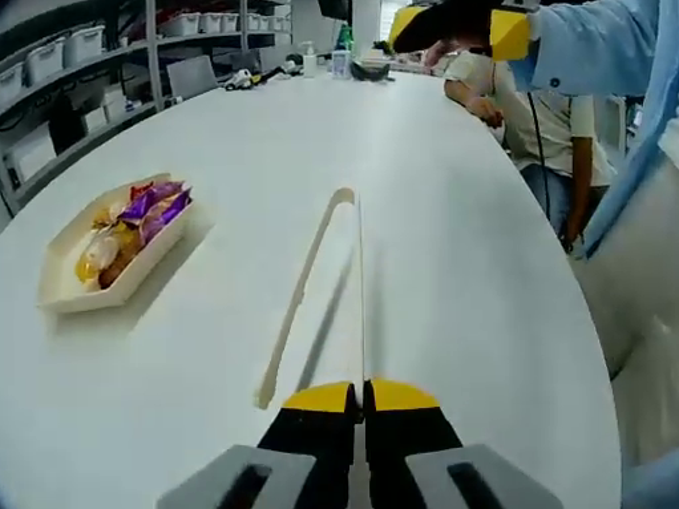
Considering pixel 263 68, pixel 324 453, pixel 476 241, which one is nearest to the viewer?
pixel 324 453

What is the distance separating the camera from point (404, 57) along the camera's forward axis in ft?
9.723

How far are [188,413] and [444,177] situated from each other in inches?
14.10

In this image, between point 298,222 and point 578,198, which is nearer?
point 298,222

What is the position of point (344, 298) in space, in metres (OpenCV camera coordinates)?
(0.004, 0.030, 0.193)

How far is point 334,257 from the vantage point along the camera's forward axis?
22.5 centimetres

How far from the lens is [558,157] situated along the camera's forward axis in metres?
0.714

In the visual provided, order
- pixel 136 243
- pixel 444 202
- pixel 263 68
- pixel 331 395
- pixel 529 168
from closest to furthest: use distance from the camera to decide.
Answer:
1. pixel 331 395
2. pixel 136 243
3. pixel 444 202
4. pixel 529 168
5. pixel 263 68

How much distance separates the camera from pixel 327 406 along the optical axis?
8.4 cm

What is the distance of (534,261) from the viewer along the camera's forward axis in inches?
8.50

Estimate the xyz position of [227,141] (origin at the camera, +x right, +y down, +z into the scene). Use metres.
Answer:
(-0.207, -0.206, 0.458)

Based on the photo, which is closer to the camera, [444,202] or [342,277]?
[342,277]

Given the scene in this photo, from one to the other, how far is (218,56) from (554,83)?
167.66 inches

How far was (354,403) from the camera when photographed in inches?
3.88

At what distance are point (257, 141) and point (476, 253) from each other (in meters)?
0.393

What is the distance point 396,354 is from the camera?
16.0 cm

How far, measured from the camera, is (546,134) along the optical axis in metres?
0.707

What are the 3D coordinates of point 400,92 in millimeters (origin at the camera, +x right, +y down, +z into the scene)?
(203, -566, 847)

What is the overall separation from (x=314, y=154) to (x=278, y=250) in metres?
0.207

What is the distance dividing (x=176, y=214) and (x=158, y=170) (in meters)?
0.253

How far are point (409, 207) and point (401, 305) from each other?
12.6cm

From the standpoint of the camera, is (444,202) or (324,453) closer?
(324,453)

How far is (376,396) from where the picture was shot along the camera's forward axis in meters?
0.089
